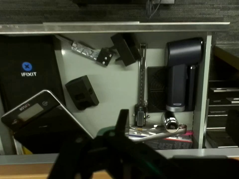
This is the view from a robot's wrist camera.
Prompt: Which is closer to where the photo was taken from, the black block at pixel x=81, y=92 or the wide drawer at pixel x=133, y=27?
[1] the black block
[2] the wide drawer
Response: 2

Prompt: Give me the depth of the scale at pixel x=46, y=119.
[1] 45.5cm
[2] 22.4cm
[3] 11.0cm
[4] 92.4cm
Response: 1

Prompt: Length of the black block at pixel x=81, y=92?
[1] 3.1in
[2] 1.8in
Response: 1

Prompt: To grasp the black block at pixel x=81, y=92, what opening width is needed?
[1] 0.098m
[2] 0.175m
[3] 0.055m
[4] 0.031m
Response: 3

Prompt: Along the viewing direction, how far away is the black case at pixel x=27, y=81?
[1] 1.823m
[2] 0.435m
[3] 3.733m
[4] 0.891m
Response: 2

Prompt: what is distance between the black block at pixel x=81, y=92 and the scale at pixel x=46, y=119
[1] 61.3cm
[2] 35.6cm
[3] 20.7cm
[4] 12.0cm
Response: 4

